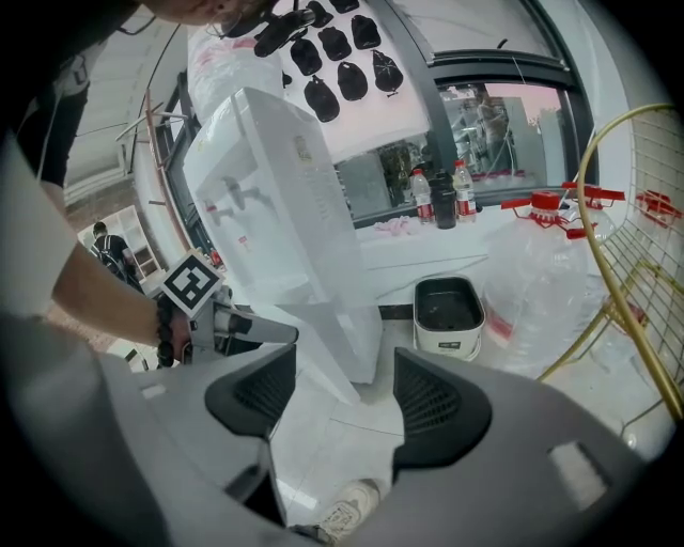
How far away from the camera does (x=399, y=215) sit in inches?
30.19

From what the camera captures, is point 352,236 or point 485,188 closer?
point 352,236

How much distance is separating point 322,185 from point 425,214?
441 mm

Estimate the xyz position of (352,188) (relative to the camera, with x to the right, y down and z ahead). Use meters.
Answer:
(0.039, -0.549, 1.011)

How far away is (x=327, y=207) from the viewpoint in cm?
37.5

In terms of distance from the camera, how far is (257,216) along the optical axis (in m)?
0.315

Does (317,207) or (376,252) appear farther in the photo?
(376,252)

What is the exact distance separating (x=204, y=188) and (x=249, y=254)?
20.0 cm

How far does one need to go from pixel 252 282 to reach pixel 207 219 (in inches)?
8.39

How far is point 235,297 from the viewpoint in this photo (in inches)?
48.76

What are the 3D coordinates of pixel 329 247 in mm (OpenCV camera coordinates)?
(-37, -53, 362)

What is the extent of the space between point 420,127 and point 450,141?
0.174m

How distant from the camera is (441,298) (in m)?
0.535

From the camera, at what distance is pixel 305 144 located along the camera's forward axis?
308 millimetres

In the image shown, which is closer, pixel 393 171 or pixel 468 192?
pixel 468 192

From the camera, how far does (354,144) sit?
70.5cm

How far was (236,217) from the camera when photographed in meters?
0.337
